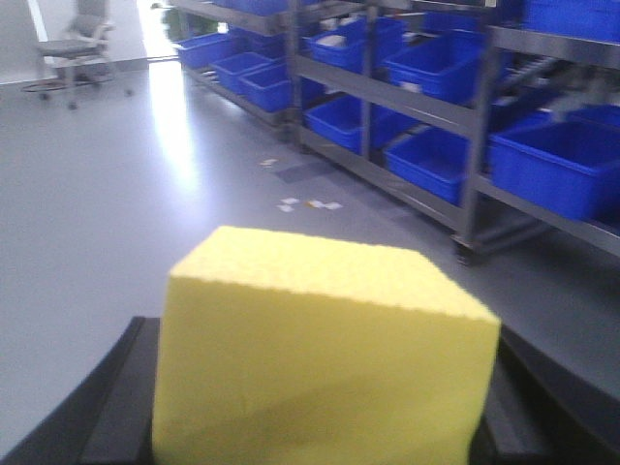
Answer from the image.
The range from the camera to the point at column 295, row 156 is 2.88 metres.
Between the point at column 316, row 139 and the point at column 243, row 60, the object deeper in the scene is the point at column 243, row 60.
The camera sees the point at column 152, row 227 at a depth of 2.21 metres.
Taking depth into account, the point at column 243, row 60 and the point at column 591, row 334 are 2.85 metres apart.
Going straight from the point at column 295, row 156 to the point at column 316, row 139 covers 0.25 metres.
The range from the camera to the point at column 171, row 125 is 3.43 metres.
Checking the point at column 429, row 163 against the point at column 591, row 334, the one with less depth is the point at column 591, row 334.
